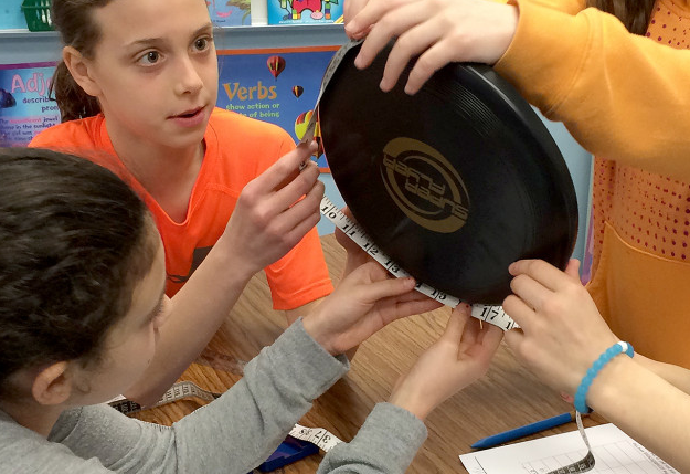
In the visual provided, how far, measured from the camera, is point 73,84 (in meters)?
1.67

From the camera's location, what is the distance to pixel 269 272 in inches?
58.5

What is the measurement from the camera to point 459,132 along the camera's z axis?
757 millimetres

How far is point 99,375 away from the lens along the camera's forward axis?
2.69 ft

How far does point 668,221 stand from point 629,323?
0.20 m

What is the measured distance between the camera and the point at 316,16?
2.43 meters

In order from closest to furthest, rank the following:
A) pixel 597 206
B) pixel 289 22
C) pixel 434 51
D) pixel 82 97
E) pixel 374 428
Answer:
pixel 434 51
pixel 374 428
pixel 597 206
pixel 82 97
pixel 289 22

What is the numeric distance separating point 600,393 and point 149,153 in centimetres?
101

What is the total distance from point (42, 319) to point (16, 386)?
0.08 meters

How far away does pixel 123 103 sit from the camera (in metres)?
1.44

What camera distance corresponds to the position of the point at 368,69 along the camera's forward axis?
798 mm

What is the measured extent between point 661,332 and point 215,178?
830mm

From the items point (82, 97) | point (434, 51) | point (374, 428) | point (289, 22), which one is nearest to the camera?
point (434, 51)

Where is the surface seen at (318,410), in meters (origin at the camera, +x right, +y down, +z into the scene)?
(-0.04, 0.24, 1.17)

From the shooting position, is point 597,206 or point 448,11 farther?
point 597,206

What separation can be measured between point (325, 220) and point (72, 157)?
1704mm

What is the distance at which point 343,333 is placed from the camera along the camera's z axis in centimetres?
107

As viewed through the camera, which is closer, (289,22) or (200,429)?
(200,429)

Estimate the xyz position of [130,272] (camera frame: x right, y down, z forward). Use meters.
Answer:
(-0.20, 0.03, 0.81)

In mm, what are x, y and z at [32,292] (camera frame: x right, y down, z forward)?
(-267, 47, 730)

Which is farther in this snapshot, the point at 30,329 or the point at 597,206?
the point at 597,206

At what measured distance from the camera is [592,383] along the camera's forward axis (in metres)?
0.82

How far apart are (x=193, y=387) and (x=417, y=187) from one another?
0.52 metres
